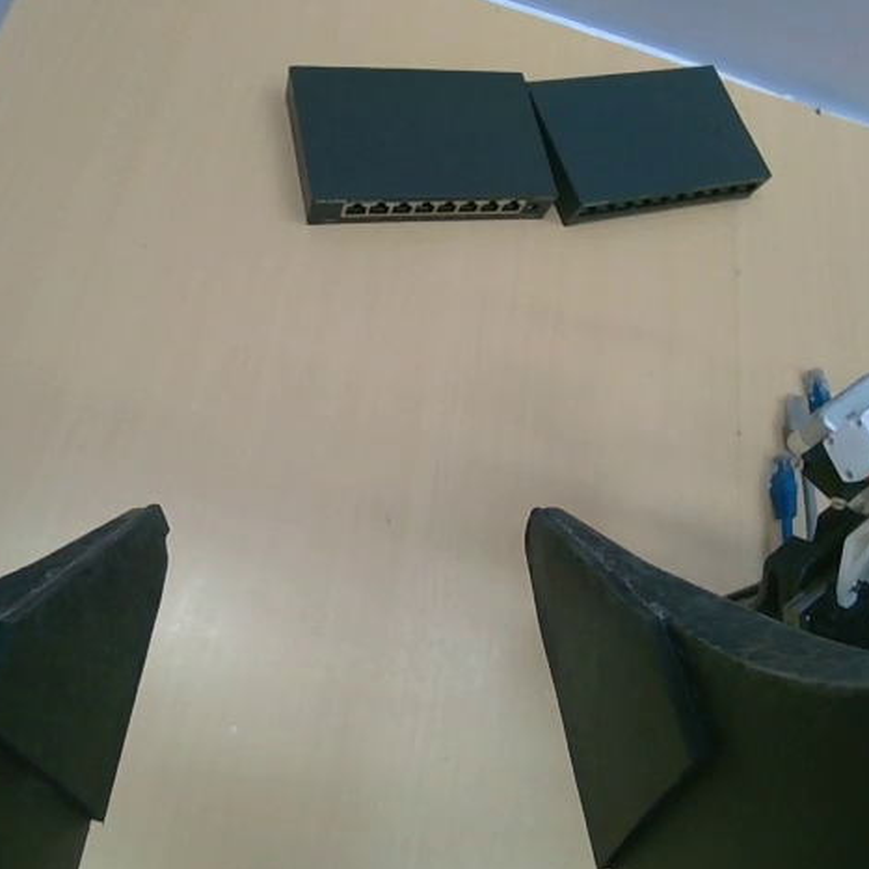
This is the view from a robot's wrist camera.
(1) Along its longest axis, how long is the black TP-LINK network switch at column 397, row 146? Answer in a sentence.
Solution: Lengthwise, the black TP-LINK network switch at column 397, row 146 comes in at around 16.0 cm.
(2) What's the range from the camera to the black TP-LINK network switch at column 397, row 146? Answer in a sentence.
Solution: From the lens, the black TP-LINK network switch at column 397, row 146 is about 44.2 cm away.
